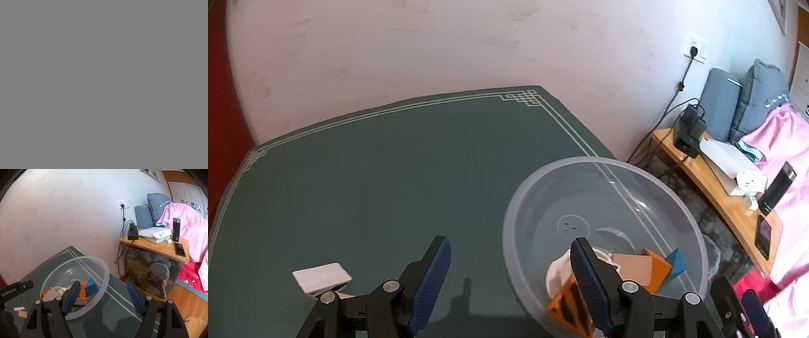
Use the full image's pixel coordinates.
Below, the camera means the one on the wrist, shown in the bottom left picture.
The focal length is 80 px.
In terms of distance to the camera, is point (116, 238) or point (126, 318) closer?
point (126, 318)

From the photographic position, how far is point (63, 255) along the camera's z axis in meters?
0.45

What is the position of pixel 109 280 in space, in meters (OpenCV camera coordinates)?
(0.014, 0.053, 0.211)

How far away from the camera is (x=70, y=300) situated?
73mm

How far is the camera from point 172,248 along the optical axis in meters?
0.40

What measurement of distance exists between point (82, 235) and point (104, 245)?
0.743 feet

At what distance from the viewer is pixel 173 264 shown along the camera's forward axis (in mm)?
413

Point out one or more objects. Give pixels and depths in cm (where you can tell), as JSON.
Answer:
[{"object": "blue prism", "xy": [91, 286], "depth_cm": 17.5}, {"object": "small pale wooden block", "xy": [23, 314]}]

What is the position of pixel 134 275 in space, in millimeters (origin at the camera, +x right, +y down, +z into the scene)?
(329, 164, 816)

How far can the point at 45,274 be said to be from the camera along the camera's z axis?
324mm

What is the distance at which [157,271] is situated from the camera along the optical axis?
558 mm

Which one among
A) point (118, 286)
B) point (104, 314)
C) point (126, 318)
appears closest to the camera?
point (126, 318)

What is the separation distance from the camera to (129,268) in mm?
827

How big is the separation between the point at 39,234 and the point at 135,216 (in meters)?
0.95

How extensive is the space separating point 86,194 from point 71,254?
0.49 m

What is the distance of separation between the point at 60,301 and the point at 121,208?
2.764 ft

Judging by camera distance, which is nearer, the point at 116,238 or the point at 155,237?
the point at 155,237

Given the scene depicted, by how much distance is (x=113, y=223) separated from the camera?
682 millimetres
